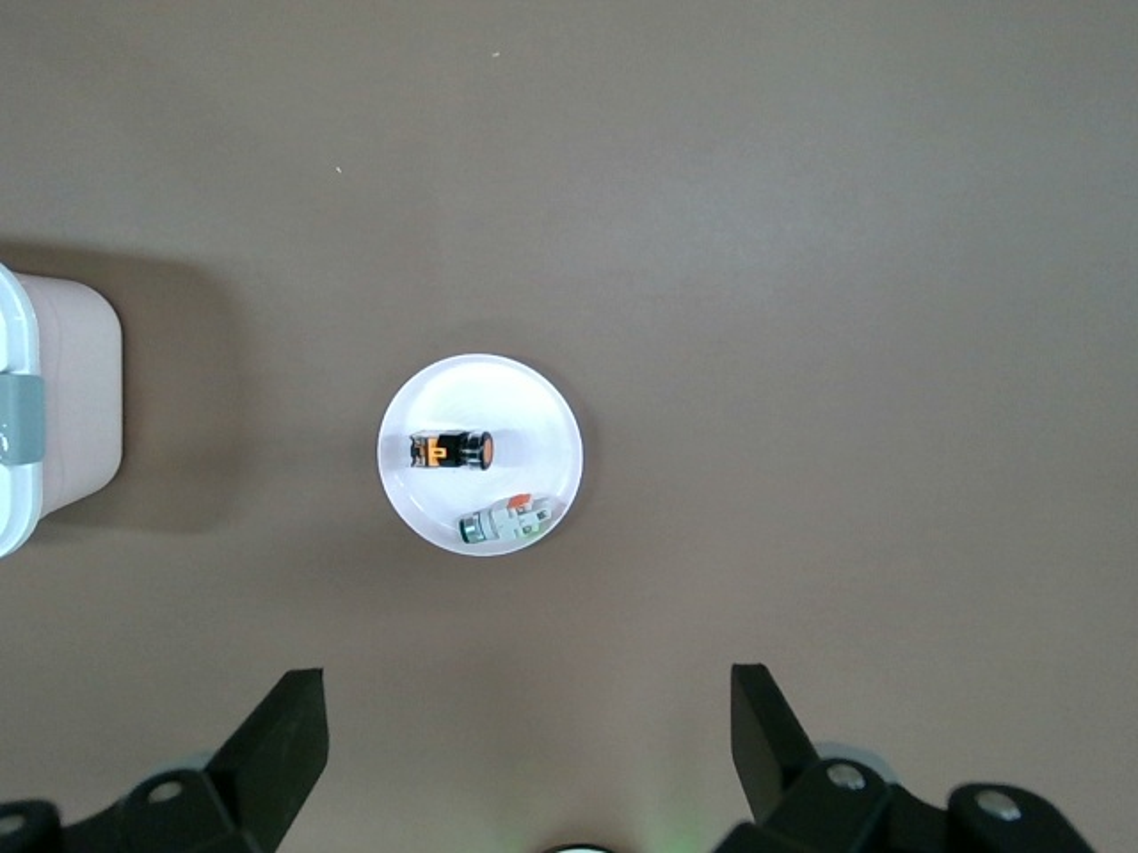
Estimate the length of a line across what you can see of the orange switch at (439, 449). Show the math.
Physical size ≈ 7.2 cm
Edge pixels: (411, 448), (493, 451)
Size in pixels = √((493 − 411)² + (451 − 448)²) = 82 px
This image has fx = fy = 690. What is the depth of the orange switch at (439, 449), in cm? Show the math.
Distance = focal length × physical size ÷ size in pixels = 690 × 7.2 ÷ 82 = 60.6 cm
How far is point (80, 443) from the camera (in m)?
0.567
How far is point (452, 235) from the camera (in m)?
0.603
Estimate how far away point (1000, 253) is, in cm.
58.6
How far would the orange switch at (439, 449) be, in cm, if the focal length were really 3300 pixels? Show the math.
Distance = focal length × physical size ÷ size in pixels = 3300 × 7.2 ÷ 82 = 289.8 cm
